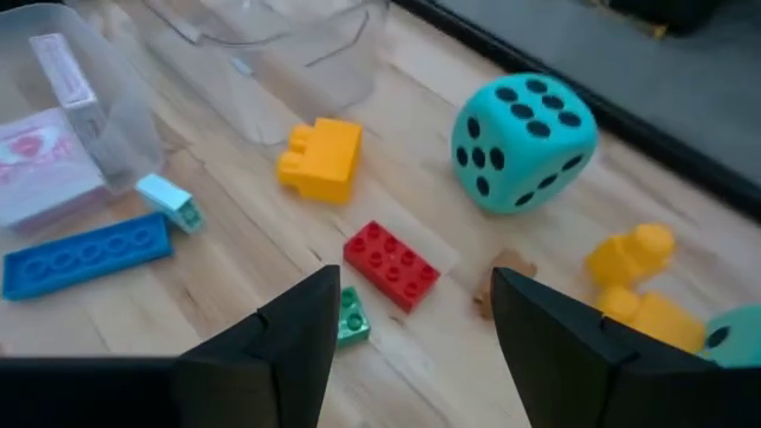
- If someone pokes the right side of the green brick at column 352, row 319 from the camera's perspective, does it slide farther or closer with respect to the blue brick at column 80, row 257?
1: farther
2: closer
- 2: closer
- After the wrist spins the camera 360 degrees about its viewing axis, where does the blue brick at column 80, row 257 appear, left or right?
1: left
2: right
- 1: left
